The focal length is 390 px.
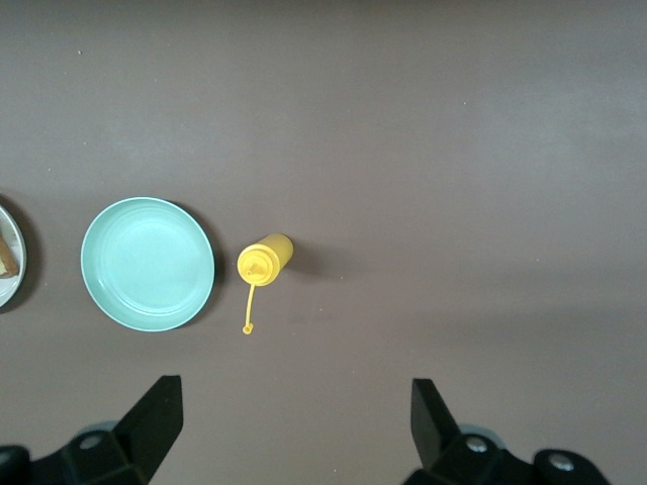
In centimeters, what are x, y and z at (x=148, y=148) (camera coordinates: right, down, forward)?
(-25.7, -13.9, 56.4)

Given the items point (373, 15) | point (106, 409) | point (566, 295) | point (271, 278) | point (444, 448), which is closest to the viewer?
point (444, 448)

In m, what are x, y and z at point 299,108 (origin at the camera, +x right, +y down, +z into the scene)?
(-0.036, -0.189, 0.545)

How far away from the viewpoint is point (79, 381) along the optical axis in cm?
62.1

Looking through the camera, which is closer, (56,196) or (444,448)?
(444,448)

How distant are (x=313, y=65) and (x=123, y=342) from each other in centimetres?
50.4

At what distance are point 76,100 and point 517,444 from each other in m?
0.835

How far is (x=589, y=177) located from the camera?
21.15 inches

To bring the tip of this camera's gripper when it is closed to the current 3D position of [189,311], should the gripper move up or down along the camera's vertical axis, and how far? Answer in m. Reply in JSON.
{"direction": "down", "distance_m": 0.040}

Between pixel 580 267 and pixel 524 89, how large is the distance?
0.263m

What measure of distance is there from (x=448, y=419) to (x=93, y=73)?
2.111ft

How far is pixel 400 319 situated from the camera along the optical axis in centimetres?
57.8

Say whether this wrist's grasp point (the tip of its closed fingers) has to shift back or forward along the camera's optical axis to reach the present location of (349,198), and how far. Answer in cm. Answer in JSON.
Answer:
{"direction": "forward", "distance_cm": 39.4}

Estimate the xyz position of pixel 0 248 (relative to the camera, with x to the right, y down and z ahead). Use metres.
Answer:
(-0.484, 0.006, 0.577)

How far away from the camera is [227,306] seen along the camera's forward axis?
0.589m

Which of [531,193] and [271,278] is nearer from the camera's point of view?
[271,278]

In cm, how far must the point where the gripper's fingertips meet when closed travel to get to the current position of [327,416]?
49.0

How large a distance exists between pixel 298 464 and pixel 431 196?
466mm

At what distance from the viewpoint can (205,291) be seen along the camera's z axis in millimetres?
566

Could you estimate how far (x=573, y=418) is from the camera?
0.586 m

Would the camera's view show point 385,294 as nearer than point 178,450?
Yes

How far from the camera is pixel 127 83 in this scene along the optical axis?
553 millimetres

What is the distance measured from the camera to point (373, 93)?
0.537 metres

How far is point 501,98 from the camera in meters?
0.529

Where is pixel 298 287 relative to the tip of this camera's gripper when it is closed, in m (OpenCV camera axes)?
(-0.029, 0.004, 0.415)

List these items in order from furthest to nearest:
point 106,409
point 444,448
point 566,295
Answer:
point 106,409, point 566,295, point 444,448

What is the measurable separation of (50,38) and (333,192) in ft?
1.498
